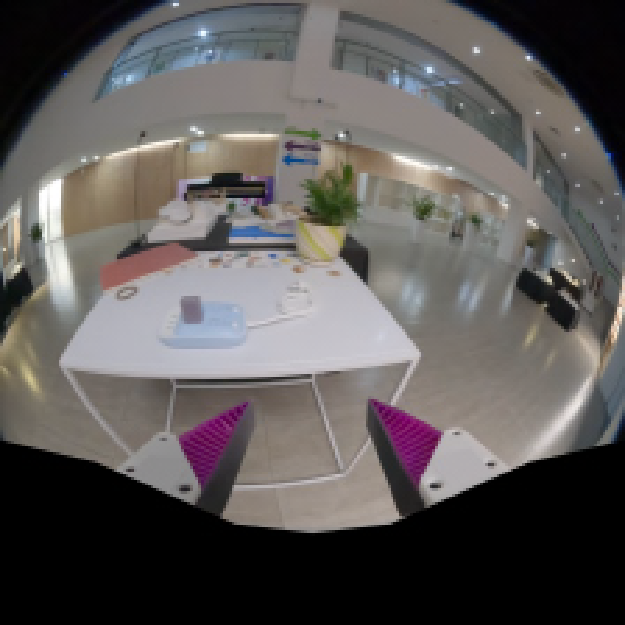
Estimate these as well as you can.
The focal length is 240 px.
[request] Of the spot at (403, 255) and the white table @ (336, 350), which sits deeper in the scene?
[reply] The spot at (403, 255)
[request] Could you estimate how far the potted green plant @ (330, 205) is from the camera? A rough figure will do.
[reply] 71 centimeters
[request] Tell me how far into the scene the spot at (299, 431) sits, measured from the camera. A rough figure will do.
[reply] 112 centimeters
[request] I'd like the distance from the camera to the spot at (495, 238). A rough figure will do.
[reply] 582 centimeters
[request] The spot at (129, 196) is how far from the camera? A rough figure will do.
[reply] 413 centimeters
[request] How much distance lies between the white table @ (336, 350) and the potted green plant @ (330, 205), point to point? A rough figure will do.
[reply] 48 centimeters
